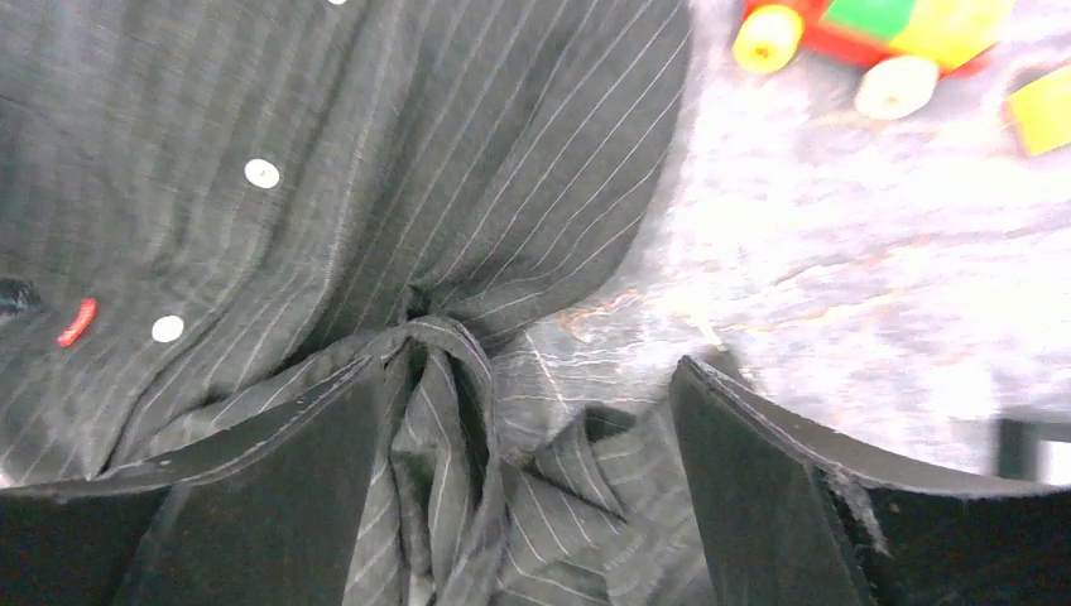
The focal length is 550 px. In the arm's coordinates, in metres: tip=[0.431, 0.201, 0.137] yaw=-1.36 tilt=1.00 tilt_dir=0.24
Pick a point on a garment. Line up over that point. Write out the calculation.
Garment: pixel (329, 183)
Spot straight below the gripper: (541, 365)
Offset right in the picture ~ -0.093 m
Offset up in the picture ~ 0.080 m
Picture right, in the arm's axes = (cos(yaw), sin(yaw)) = (cos(-1.36), sin(-1.36)) = (0.209, -0.978)
Picture up, in the arm's axes = (-sin(yaw), cos(yaw)) = (0.978, 0.209)
Move = offset right * picture right + offset up * picture up = -0.093 * (0.209, -0.978) + 0.080 * (0.978, 0.209) = (0.059, 0.108) m
New position = tip + move = (0.431, 0.201) + (0.059, 0.108) = (0.490, 0.309) m
Distance to move = sqrt(0.059**2 + 0.108**2) = 0.123 m
Lined up before the move (within 0.02 m)? 0.123 >= 0.02, so no
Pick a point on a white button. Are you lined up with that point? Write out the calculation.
White button: pixel (262, 173)
Spot straight below the gripper: (541, 365)
Offset right in the picture ~ -0.123 m
Offset up in the picture ~ 0.085 m
Picture right, in the arm's axes = (cos(yaw), sin(yaw)) = (cos(-1.36), sin(-1.36)) = (0.209, -0.978)
Picture up, in the arm's axes = (-sin(yaw), cos(yaw)) = (0.978, 0.209)
Move = offset right * picture right + offset up * picture up = -0.123 * (0.209, -0.978) + 0.085 * (0.978, 0.209) = (0.057, 0.138) m
New position = tip + move = (0.431, 0.201) + (0.057, 0.138) = (0.488, 0.339) m
Distance to move = sqrt(0.057**2 + 0.138**2) = 0.149 m
Lined up (within 0.02 m)? 0.149 >= 0.02, so no
